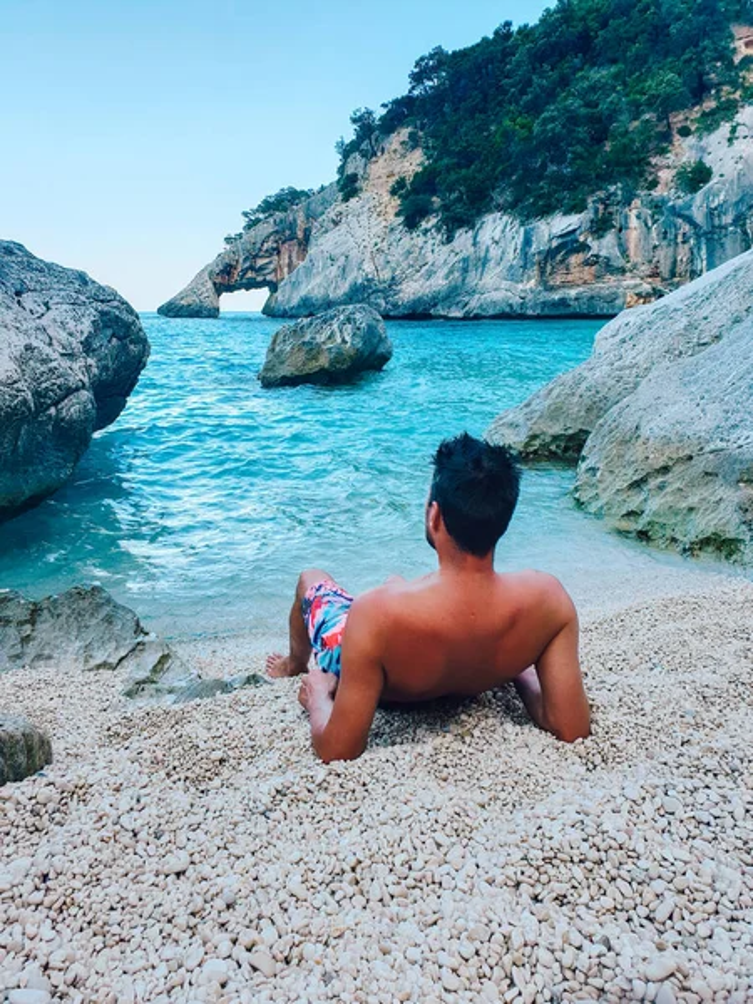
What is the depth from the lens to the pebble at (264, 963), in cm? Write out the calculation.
Opposite edges: (264, 950), (264, 976)
Actual size across the view ≈ 5.8 cm
Size in pixels = 976 − 950 = 26 px
Focal length ≈ 680 px
Distance = focal length × actual size / size in pixels = 680 × 5.8 / 26 = 151.7 cm
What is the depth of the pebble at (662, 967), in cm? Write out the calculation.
Opposite edges: (644, 968), (677, 968)
Actual size across the view ≈ 6.7 cm
Size in pixels = 677 − 644 = 33 px
Distance = focal length × actual size / size in pixels = 680 × 6.7 / 33 = 138.1 cm
